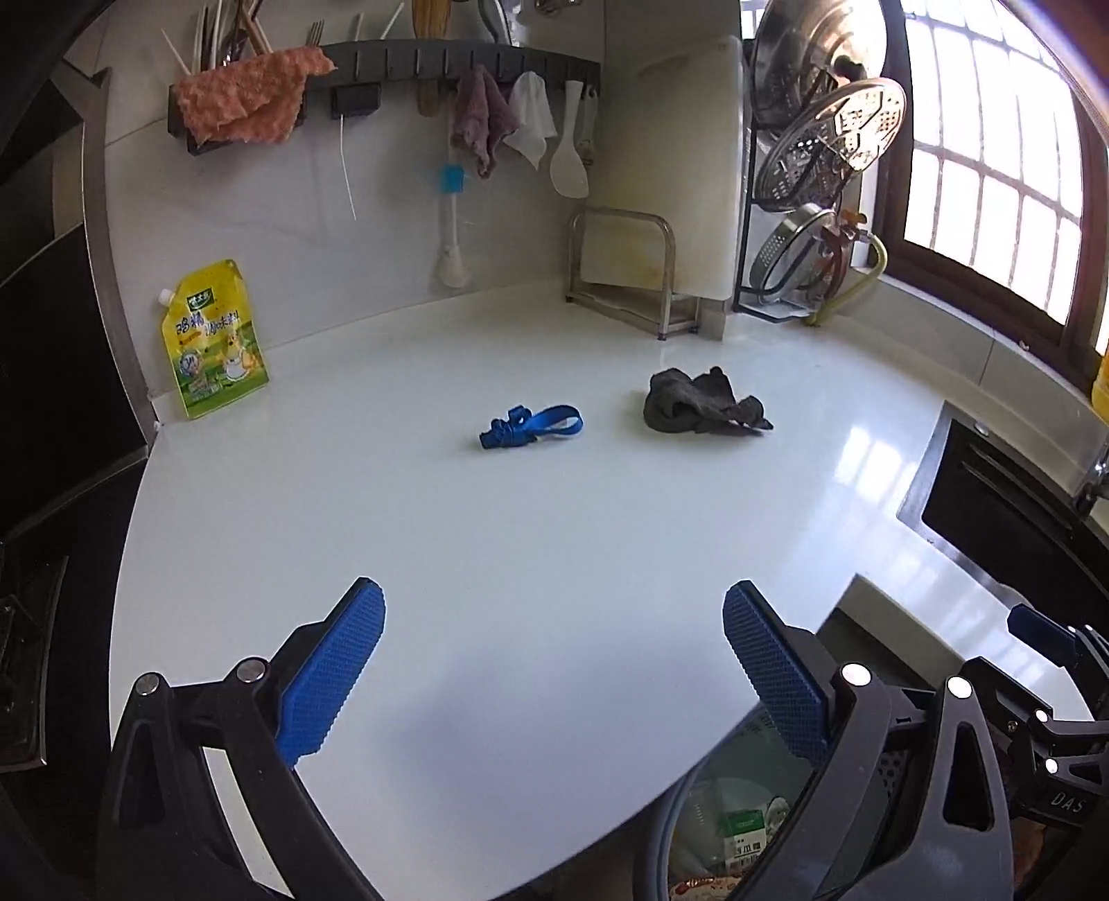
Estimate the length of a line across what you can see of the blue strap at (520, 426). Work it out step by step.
Real size ≈ 8.3 cm
Endpoints: (481, 435), (579, 413)
Size in the image = √((579 − 481)² + (435 − 413)²) = 100 px
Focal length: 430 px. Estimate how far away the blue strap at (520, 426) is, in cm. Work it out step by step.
Distance from the camera = focal length × real size / size in the image = 430 × 8.3 / 100 = 35.7 cm
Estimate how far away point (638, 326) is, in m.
0.582
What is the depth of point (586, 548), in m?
0.259
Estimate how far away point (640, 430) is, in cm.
36.7
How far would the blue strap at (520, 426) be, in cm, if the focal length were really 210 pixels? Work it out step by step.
Distance from the camera = focal length × real size / size in the image = 210 × 8.3 / 100 = 17.4 cm
